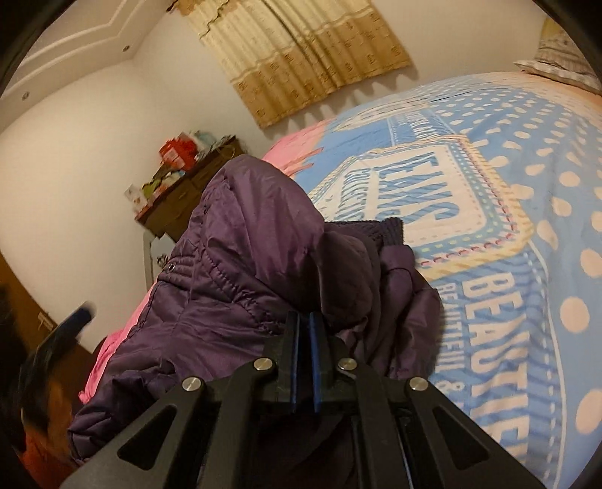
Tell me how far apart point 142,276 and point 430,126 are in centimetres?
215.9

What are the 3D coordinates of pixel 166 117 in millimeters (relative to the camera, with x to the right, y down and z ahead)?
(-1576, -1602, 1914)

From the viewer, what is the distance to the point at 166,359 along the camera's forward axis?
0.112 meters

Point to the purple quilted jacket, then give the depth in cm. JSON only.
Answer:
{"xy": [248, 271], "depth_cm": 13.3}

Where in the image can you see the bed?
(526, 233)

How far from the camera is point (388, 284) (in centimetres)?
14.5

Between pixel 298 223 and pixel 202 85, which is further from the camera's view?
pixel 202 85

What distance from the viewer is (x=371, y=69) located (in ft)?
4.151

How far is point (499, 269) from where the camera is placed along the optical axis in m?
0.134

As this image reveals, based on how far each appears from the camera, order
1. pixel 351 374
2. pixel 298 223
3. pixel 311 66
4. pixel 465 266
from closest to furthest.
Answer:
pixel 351 374 < pixel 298 223 < pixel 465 266 < pixel 311 66

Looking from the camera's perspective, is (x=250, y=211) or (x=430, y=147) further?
(x=430, y=147)

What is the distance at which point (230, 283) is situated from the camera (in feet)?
0.438

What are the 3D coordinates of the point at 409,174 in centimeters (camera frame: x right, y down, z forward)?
(15.0, -12.0, 29.1)

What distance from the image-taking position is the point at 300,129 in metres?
1.908

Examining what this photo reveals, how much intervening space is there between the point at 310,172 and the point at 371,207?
0.270 meters

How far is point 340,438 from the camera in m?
0.105

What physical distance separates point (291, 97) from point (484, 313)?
208.1cm

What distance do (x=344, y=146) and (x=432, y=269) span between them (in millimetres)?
455

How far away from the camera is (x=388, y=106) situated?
665mm
